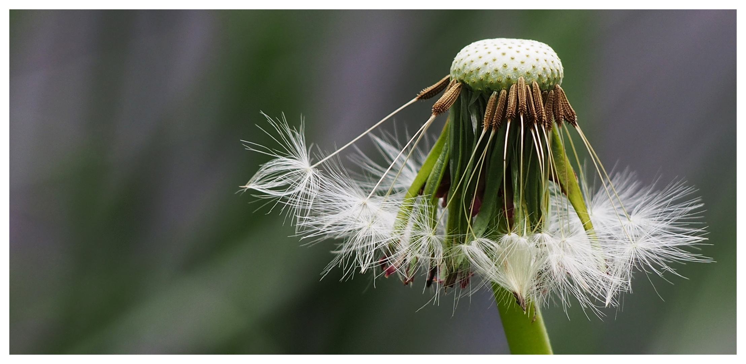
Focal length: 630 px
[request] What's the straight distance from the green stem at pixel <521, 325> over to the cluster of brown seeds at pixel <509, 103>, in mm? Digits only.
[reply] 21
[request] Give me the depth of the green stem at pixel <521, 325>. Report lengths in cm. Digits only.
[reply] 5.6
